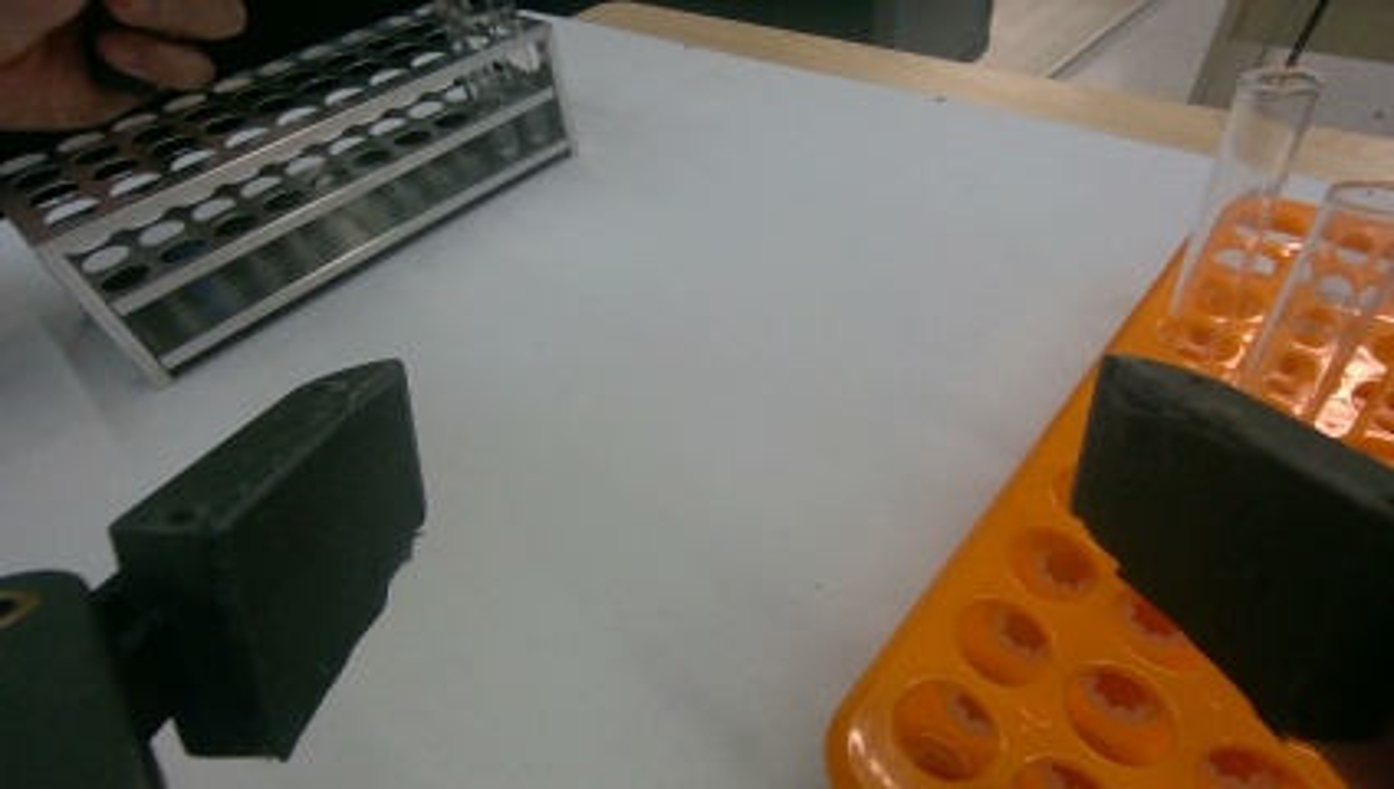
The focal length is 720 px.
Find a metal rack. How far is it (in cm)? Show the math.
Location: (248, 205)
Opposite edges: (62, 281), (559, 90)
Span in the image = √((559 - 62)² + (281 - 90)²) = 532 px
Real span ≈ 23.8 cm
Distance = focal length × real span / span in the image = 720 × 23.8 / 532 = 32.2 cm
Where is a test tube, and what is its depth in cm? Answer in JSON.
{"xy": [1273, 96], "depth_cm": 15.2}
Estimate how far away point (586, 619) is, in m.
0.208
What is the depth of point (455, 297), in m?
0.329
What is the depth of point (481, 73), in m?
0.362
